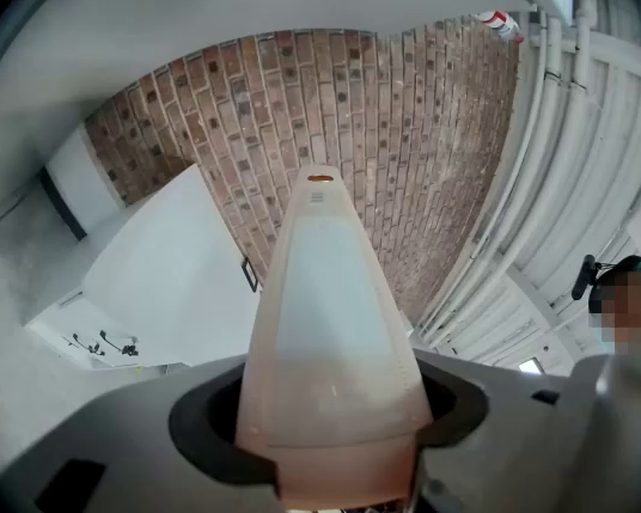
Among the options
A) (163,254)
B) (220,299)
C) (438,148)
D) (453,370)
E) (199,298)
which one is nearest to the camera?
(453,370)

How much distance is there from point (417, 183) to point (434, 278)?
1285 mm

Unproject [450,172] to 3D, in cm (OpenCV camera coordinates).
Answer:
(78.2, -52.1, 90.1)

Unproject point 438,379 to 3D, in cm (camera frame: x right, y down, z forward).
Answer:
(5.2, 5.5, 6.1)

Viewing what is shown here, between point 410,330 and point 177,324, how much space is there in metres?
2.00

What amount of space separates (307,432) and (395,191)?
1.04 m

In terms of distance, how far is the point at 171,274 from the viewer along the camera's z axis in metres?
0.35

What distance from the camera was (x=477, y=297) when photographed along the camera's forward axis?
1.45 m

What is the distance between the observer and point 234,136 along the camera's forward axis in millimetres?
565

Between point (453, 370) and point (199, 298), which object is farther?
point (199, 298)

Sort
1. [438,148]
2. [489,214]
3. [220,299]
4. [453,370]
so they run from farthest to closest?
[489,214] > [438,148] > [220,299] > [453,370]

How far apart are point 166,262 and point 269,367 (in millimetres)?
427

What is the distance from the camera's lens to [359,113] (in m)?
0.61

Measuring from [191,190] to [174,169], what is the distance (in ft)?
0.59

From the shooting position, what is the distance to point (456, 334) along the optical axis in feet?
7.58

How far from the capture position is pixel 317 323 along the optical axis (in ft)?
0.29

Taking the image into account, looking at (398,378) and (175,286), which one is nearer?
(398,378)

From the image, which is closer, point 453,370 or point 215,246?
point 453,370

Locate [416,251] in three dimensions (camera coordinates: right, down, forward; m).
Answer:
(0.765, -0.043, 1.329)

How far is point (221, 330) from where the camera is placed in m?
0.50

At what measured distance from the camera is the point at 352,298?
98mm

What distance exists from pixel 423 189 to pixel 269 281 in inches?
44.41

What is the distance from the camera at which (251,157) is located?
0.63 metres
